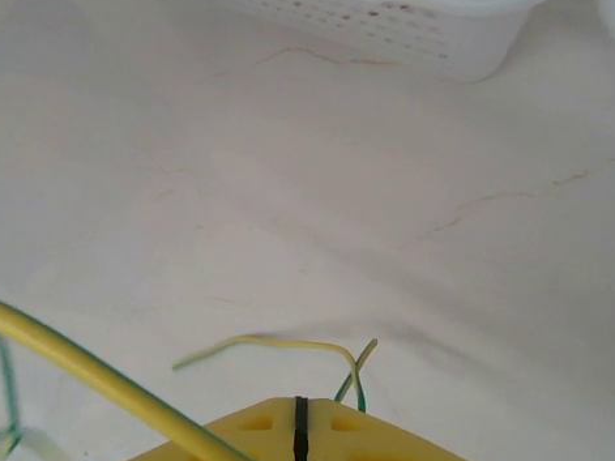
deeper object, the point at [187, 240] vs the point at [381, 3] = point at [187, 240]
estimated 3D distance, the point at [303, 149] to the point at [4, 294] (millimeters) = 214
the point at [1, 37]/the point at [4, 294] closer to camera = point at [4, 294]
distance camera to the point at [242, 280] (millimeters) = 283
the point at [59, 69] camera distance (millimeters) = 387
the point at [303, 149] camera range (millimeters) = 303
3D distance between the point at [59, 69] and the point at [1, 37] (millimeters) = 83
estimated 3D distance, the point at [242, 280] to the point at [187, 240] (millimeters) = 45
